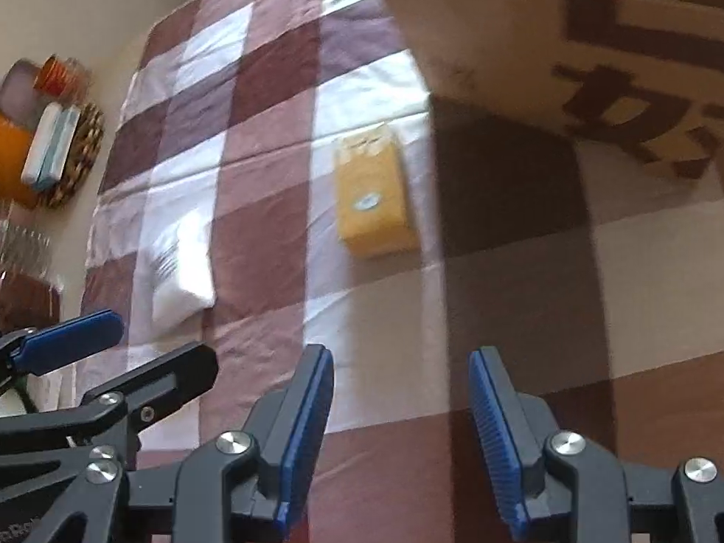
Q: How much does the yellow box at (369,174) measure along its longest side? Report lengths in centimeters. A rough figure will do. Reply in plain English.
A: Best guess, 9 cm.
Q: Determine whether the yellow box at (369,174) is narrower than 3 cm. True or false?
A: false
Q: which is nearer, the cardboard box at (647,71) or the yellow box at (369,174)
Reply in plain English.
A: The cardboard box.
